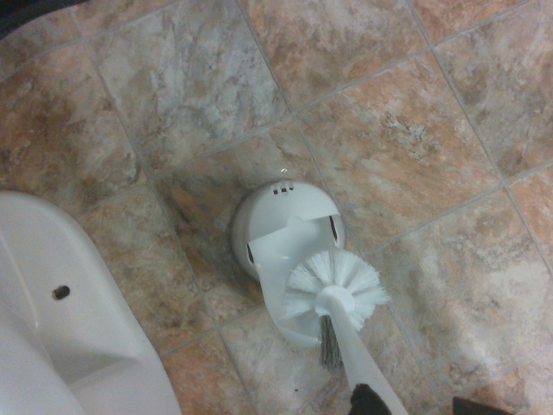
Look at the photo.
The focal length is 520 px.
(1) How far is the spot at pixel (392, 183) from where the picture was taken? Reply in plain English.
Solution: The spot at pixel (392, 183) lies at roughly 0.646 meters from the camera.
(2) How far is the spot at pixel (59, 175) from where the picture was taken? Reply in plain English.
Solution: The spot at pixel (59, 175) lies at roughly 0.645 meters from the camera.
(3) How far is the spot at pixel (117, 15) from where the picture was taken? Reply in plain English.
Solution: The spot at pixel (117, 15) lies at roughly 0.663 meters from the camera.
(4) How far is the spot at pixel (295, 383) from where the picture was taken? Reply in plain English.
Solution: The spot at pixel (295, 383) lies at roughly 0.621 meters from the camera.
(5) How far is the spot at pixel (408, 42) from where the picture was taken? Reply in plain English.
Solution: The spot at pixel (408, 42) lies at roughly 0.667 meters from the camera.
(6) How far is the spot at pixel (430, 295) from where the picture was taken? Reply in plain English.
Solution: The spot at pixel (430, 295) lies at roughly 0.631 meters from the camera.
